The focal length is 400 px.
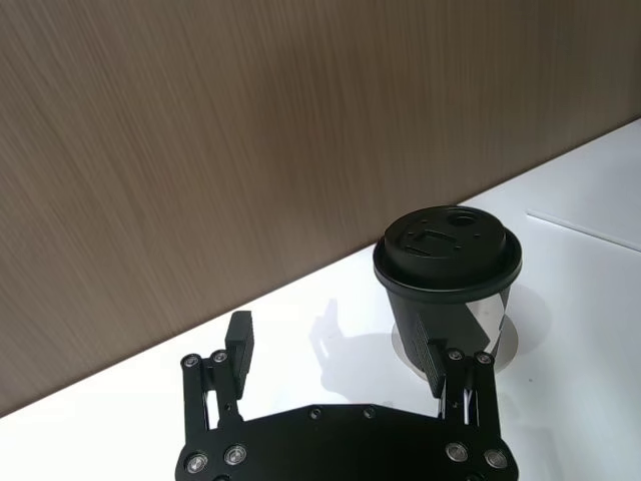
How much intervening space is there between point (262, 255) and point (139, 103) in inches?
6.85

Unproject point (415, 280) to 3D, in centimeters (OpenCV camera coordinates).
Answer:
(5.2, 2.0, 21.5)

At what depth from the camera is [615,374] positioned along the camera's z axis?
0.783 ft

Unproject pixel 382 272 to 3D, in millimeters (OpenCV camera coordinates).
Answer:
(36, 17, 226)

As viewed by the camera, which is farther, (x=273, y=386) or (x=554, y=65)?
(x=554, y=65)

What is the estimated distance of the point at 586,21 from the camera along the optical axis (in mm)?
477

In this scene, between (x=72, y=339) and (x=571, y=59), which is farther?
(x=571, y=59)

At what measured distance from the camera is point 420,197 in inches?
18.25

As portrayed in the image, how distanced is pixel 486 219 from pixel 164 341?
31.3 centimetres

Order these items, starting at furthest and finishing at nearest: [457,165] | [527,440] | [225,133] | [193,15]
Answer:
[457,165]
[225,133]
[193,15]
[527,440]

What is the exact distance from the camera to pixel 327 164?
1.281 ft

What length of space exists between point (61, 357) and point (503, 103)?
1.755ft

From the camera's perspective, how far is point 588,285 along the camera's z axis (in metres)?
0.31

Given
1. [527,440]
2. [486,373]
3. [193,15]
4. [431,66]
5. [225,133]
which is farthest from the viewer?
[431,66]

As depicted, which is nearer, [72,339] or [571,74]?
[72,339]

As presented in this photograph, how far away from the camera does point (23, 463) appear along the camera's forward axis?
10.52 inches

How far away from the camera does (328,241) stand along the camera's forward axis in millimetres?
427

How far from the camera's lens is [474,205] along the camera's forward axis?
44.8cm

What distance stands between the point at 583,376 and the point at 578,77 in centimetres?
43.6

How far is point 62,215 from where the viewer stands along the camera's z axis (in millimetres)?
302

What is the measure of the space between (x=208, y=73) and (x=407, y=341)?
0.25 m

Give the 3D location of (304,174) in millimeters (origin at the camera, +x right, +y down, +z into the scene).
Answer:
(-14, -66, 384)

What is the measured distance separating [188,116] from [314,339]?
0.683 feet
